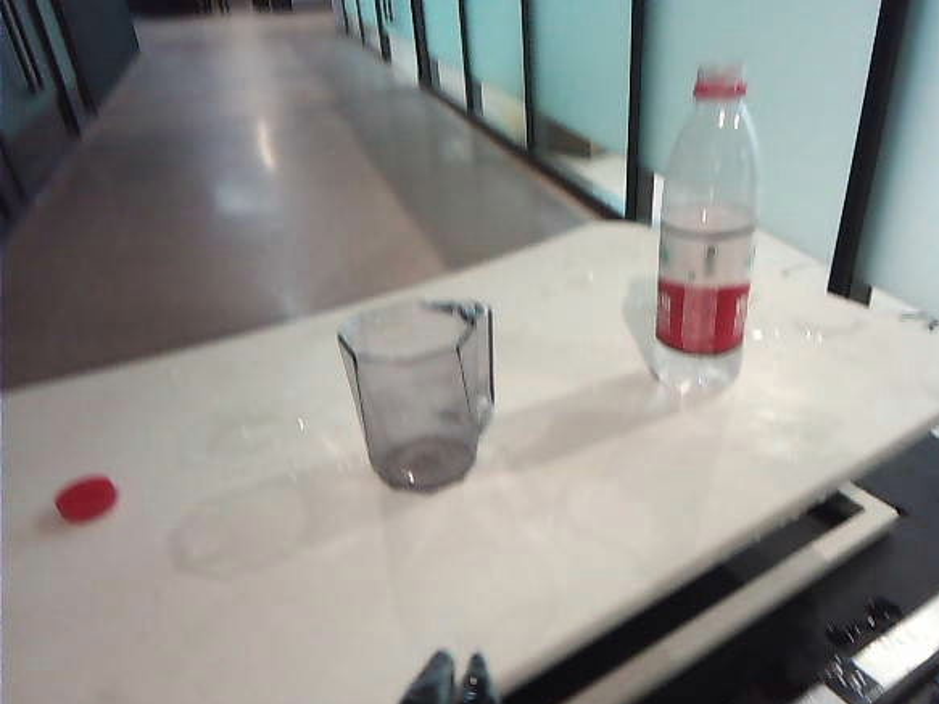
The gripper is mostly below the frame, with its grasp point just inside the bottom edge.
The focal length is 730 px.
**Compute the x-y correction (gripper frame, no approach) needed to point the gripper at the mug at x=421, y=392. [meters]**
left 0.055 meters / down 0.123 meters

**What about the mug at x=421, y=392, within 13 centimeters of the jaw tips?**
no

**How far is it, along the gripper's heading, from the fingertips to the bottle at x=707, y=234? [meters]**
0.404 meters

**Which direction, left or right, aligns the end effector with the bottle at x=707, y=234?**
right

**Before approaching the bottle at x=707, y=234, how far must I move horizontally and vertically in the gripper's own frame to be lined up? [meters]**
right 0.122 meters / down 0.064 meters

